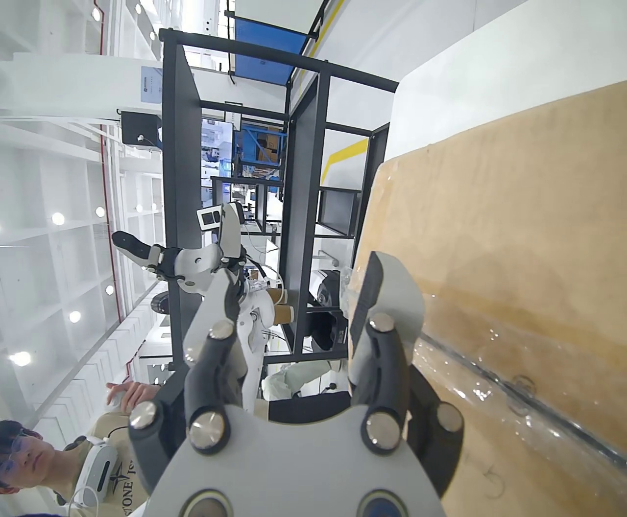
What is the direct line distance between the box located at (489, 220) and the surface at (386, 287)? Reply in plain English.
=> It comes to 6.5 cm.
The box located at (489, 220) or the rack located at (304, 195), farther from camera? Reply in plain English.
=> The farther one is the rack.
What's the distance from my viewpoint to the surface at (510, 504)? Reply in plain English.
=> About 8.7 cm from the camera.
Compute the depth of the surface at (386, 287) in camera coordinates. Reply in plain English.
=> It's 8.8 cm away.
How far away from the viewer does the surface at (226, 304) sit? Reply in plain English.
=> Maybe 9.4 cm.
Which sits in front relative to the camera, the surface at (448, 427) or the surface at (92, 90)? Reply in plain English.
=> It looks like the surface at (448, 427) is nearer.
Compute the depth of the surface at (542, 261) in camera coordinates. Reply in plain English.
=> Around 8.5 cm.
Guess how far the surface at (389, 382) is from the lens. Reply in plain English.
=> Roughly 6.5 cm from the viewpoint.
